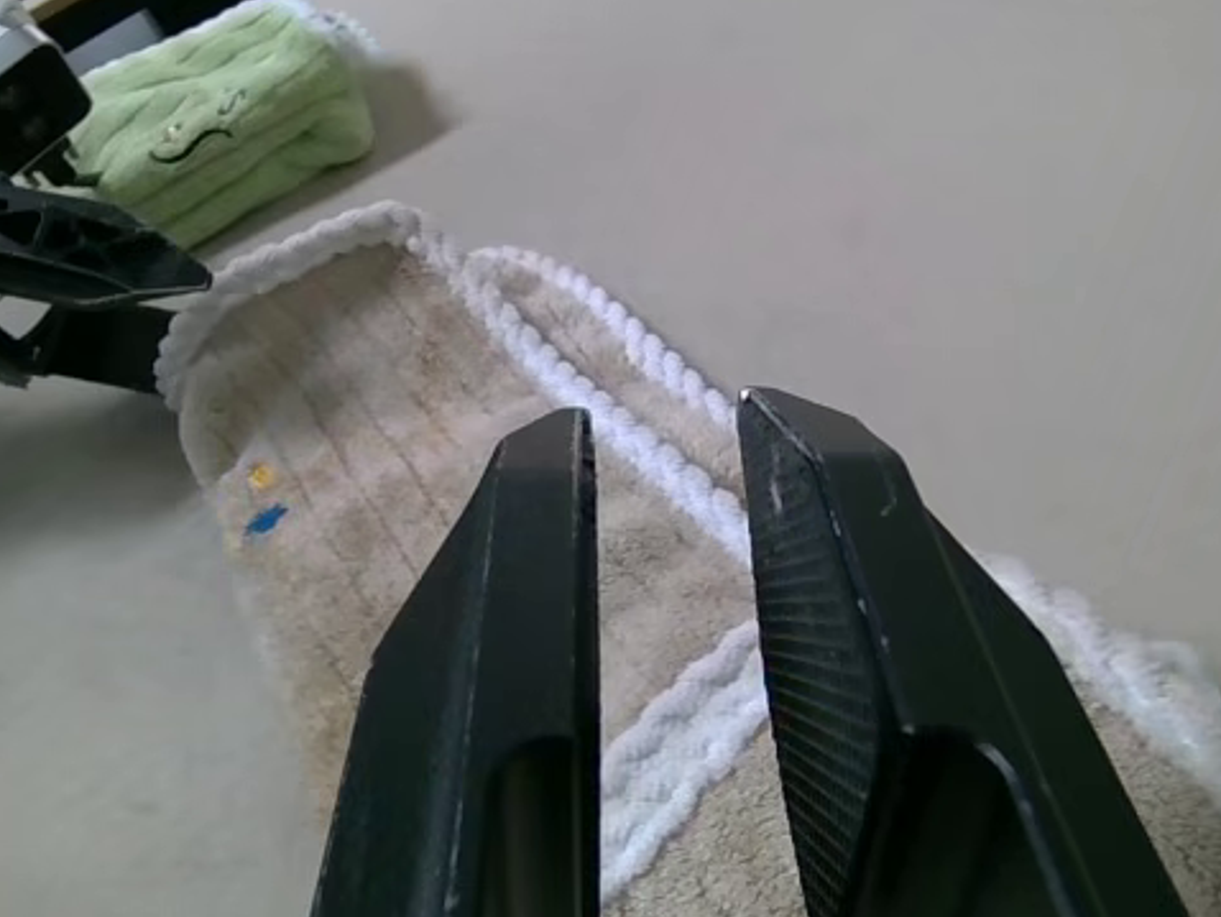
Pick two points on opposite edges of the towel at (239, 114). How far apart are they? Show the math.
Real size ≈ 11.4 cm
Edge pixels: (82, 185), (353, 64)
Size in the image = sqrt((353 - 82)^2 + (185 - 64)^2) = 297 px
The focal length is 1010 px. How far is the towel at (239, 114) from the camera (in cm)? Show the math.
Depth = focal length * real size / size in the image = 1010 * 11.4 / 297 = 38.8 cm
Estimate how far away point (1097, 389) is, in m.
0.197
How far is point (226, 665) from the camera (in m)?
0.231
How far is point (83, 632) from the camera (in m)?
0.262
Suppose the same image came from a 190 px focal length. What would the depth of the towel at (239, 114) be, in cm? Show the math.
Depth = focal length * real size / size in the image = 190 * 11.4 / 297 = 7.3 cm
